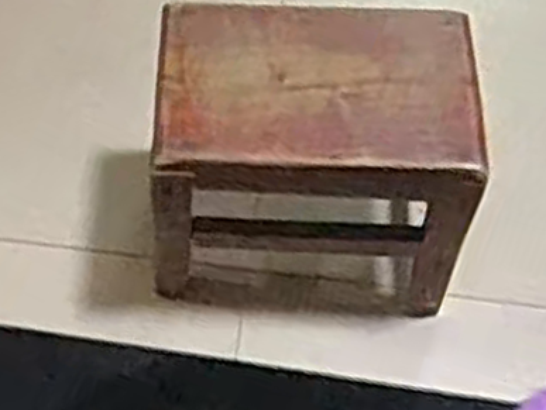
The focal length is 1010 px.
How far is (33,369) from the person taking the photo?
0.59 metres

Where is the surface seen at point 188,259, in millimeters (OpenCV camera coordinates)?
(-91, 59, 1080)

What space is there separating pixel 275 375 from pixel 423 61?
447mm

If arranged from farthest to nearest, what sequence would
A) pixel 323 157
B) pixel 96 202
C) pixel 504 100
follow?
pixel 504 100 > pixel 96 202 > pixel 323 157

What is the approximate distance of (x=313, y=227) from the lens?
1002mm

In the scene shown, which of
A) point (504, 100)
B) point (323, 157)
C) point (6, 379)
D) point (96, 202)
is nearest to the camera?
point (6, 379)

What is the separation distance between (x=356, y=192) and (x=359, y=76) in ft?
0.35

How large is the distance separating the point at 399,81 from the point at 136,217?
39.2 centimetres

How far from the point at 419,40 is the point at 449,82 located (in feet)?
0.17

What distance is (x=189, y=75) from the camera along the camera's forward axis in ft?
3.07

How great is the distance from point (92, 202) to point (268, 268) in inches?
9.14

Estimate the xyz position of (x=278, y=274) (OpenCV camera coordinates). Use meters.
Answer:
(0.006, 0.075, 1.110)

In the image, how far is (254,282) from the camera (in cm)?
110.9

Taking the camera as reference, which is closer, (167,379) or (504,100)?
(167,379)

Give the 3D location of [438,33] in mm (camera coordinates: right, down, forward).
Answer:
(158, -166, 978)

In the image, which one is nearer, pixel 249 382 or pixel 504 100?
pixel 249 382

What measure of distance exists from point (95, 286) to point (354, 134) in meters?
0.36

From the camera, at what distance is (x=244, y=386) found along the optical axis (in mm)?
597

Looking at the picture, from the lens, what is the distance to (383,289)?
1.11 meters

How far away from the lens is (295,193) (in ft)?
3.11

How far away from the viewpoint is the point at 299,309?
1123 mm

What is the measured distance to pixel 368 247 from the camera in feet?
3.34
